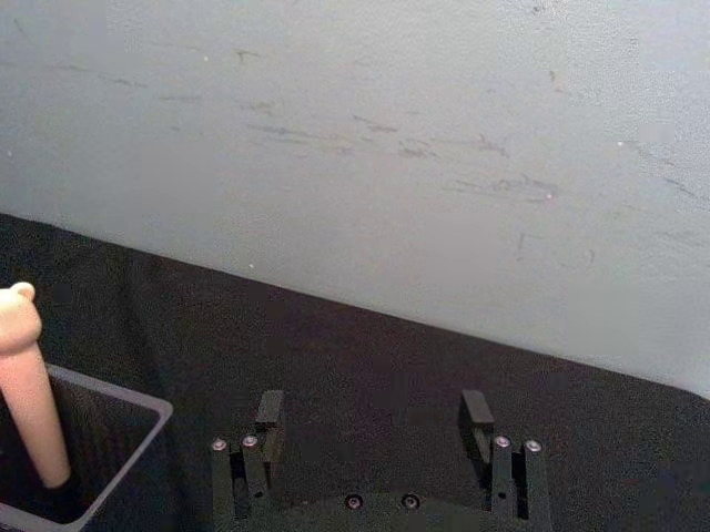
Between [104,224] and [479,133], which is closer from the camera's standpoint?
[479,133]

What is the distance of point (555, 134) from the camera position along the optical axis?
343 millimetres

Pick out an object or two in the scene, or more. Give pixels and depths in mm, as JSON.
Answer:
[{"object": "spoon", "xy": [28, 388], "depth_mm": 154}]

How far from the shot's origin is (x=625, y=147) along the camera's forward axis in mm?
336

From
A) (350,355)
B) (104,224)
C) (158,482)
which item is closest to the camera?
(158,482)

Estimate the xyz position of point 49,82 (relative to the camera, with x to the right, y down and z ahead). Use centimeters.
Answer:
(-29.6, -17.9, 42.2)

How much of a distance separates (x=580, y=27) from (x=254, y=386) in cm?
35.5

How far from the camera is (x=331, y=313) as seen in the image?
432 mm

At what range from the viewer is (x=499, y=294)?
16.44 inches

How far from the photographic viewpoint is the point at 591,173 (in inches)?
13.78

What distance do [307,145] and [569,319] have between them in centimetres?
29.5

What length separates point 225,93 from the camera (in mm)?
388

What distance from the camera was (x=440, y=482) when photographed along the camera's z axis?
0.966 ft

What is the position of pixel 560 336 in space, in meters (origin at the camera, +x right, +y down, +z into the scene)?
(0.203, 0.068, 0.423)

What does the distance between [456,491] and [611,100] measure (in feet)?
0.997

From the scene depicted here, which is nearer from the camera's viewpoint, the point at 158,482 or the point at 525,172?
the point at 158,482

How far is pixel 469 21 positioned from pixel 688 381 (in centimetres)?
38.8

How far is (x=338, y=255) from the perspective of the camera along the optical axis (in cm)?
43.8
